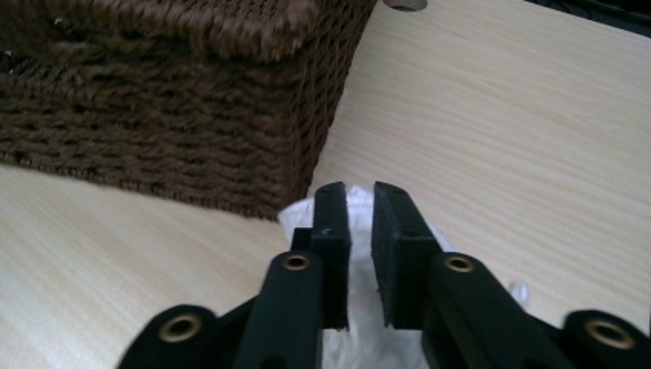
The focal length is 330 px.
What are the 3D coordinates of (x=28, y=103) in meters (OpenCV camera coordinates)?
(-0.143, -0.039, 0.160)

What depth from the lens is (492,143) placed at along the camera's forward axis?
0.242 meters

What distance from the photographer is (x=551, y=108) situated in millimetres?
268

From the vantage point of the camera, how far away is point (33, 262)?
0.179 metres

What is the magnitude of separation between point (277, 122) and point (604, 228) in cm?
21.0

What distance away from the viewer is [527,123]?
0.257 m

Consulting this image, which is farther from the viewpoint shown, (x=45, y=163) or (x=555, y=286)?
(x=45, y=163)

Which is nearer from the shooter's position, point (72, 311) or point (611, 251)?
point (72, 311)

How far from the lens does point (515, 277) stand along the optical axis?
183 mm

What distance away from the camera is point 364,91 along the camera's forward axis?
271 millimetres

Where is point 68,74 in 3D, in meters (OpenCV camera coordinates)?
(-0.109, -0.047, 0.141)

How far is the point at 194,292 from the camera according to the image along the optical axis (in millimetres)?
172

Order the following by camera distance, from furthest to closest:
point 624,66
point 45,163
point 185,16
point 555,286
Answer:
point 624,66
point 45,163
point 555,286
point 185,16

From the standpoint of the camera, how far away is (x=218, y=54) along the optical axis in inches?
4.30

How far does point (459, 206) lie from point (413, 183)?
0.032m

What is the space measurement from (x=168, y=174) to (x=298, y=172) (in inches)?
2.86

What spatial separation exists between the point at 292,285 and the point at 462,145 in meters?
0.212

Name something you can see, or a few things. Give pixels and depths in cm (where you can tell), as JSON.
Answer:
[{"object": "cloth", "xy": [298, 220]}, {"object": "basket wall", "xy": [152, 114], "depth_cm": 14.7}]
